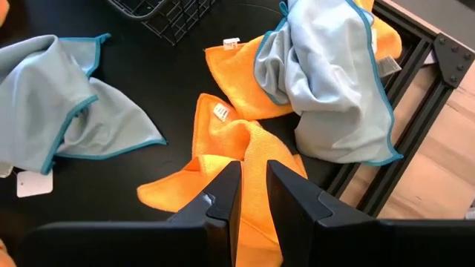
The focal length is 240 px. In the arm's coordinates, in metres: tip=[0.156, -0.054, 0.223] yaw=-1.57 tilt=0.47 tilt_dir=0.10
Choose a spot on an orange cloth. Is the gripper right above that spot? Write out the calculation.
Orange cloth: pixel (245, 148)
Going straight down, the gripper lands at: (253, 164)
Offset right in the picture ≈ -0.010 m
Offset up in the picture ≈ 0.019 m
Picture right, in the arm's axes = (cos(yaw), sin(yaw)) = (cos(-1.57), sin(-1.57)) = (0.001, -1.000)
Picture up, in the arm's axes = (-sin(yaw), cos(yaw)) = (1.000, 0.001)
Move = offset right * picture right + offset up * picture up = -0.010 * (0.001, -1.000) + 0.019 * (1.000, 0.001) = (0.019, 0.010) m
Target = tip + move = (0.156, -0.054) + (0.019, 0.010) = (0.175, -0.044) m
Length of the move = sqrt(0.019^2 + 0.010^2) = 0.021 m
Lined up (within 0.02 m)? 0.021 >= 0.02, so no
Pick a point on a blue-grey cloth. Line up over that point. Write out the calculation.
Blue-grey cloth: pixel (326, 67)
Going straight down, the gripper lands at: (253, 164)
Offset right in the picture ≈ 0.080 m
Offset up in the picture ≈ 0.107 m
Picture right, in the arm's axes = (cos(yaw), sin(yaw)) = (cos(-1.57), sin(-1.57)) = (0.001, -1.000)
Picture up, in the arm's axes = (-sin(yaw), cos(yaw)) = (1.000, 0.001)
Move = offset right * picture right + offset up * picture up = 0.080 * (0.001, -1.000) + 0.107 * (1.000, 0.001) = (0.107, -0.080) m
Target = tip + move = (0.156, -0.054) + (0.107, -0.080) = (0.263, -0.134) m
Length of the move = sqrt(0.107^2 + (-0.080)^2) = 0.134 m
Lined up already (within 0.02 m)? 0.134 >= 0.02, so no
